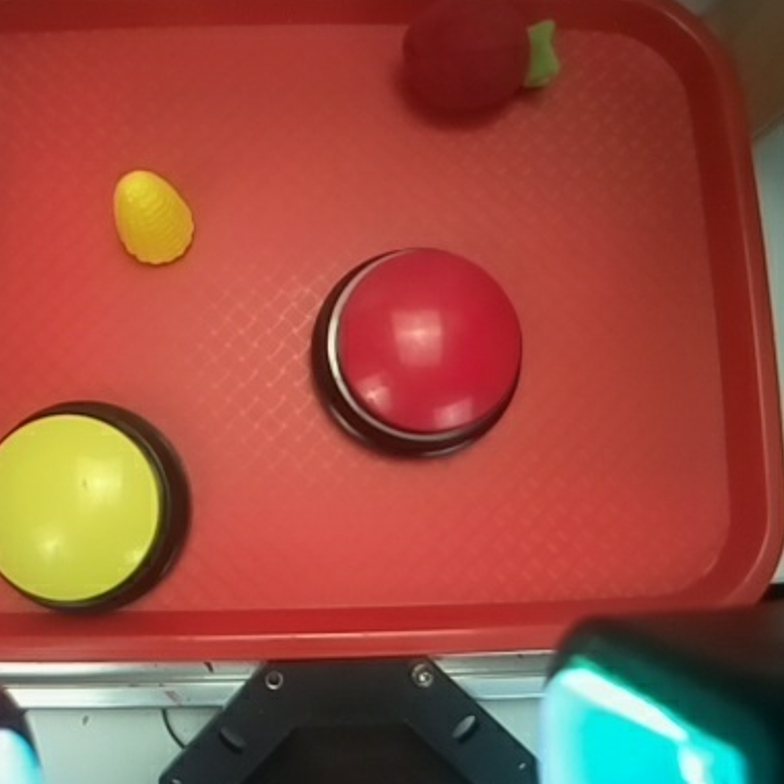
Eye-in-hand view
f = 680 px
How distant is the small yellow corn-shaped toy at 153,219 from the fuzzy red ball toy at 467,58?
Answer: 149 mm
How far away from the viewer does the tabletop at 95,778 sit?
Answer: 283 mm
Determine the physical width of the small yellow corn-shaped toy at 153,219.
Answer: 33 mm
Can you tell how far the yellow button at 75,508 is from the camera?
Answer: 251 mm
